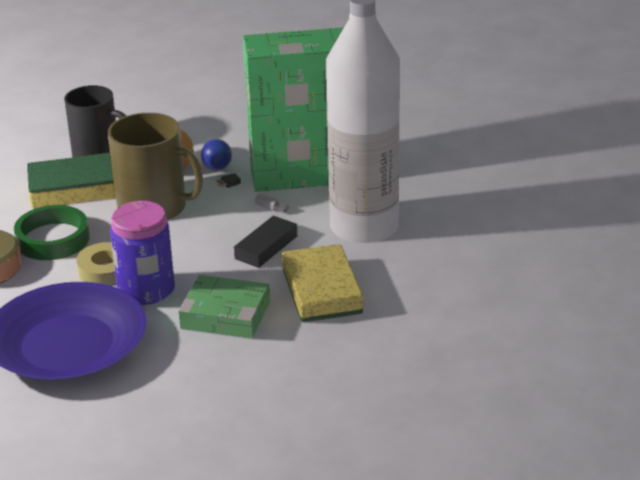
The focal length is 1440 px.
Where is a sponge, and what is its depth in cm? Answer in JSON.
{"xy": [70, 180], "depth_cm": 189.1}
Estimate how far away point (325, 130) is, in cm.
187.5
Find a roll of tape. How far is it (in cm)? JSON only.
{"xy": [52, 246], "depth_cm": 177.8}
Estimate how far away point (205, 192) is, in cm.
191.5
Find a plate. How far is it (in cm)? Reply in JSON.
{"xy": [68, 329], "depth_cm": 166.3}
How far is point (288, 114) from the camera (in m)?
1.855
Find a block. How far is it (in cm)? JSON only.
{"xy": [265, 241], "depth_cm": 177.9}
